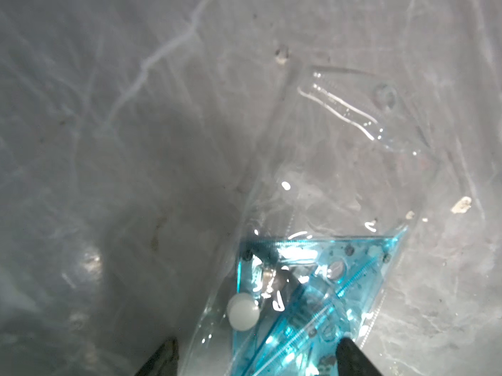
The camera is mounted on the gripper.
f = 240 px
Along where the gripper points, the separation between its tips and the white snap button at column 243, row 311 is 0.3 inches.
